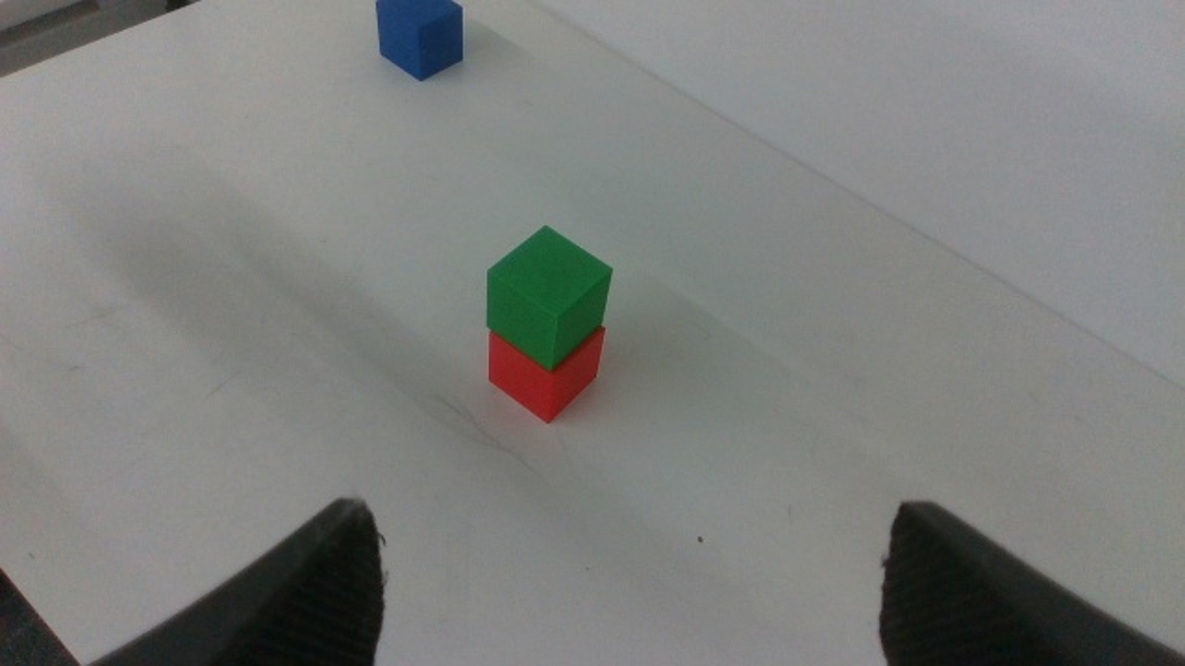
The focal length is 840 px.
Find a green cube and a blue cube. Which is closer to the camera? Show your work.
Green cube: pixel (548, 278), depth ≈ 46.0 cm
Blue cube: pixel (430, 52), depth ≈ 72.5 cm
Depths: 46.0 < 72.5
Closer to the camera: green cube
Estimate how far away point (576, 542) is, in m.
0.487
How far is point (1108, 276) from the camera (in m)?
0.609
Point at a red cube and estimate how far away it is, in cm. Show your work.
Pixel: (545, 389)
Opposite edges: (489, 378), (597, 373)
Apparent size = √((597 - 489)² + (378 - 373)²) = 108 px
True size ≈ 6.9 cm
Depth = focal length · true size / apparent size = 840 · 6.9 / 108 = 53.7 cm
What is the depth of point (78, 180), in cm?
61.4
